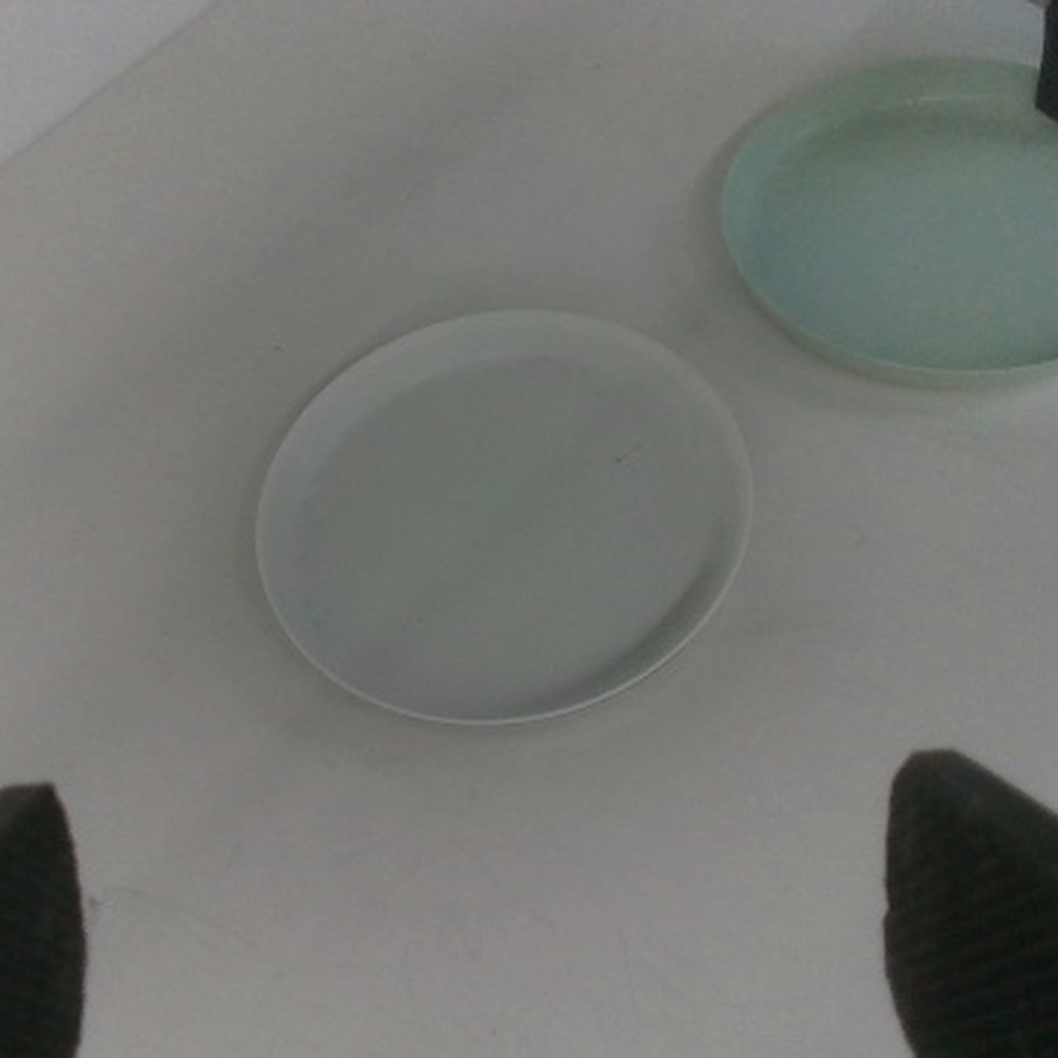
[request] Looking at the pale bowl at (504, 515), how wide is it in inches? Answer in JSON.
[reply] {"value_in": 7.7}
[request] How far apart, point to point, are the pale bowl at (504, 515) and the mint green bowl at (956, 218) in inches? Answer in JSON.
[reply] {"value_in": 9.7}
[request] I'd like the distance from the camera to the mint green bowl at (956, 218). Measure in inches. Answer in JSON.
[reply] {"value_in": 23.1}
